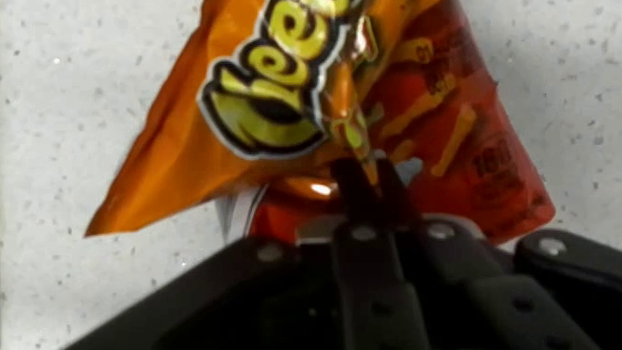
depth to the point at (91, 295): 0.25 metres
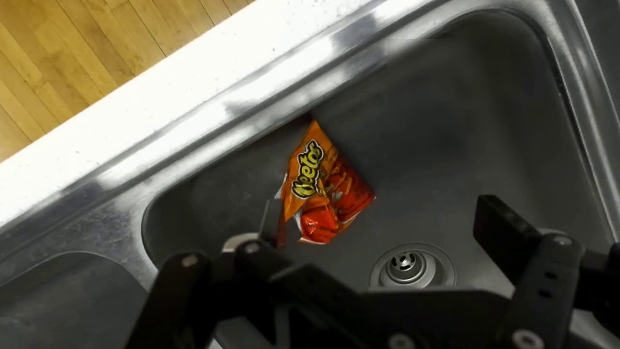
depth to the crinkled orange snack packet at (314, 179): 0.36 metres
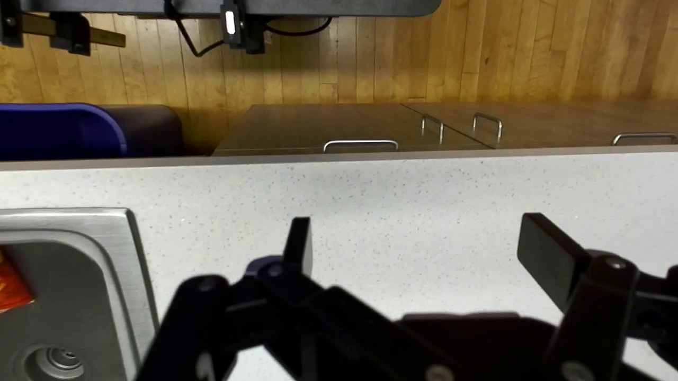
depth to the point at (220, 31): 1.14 metres
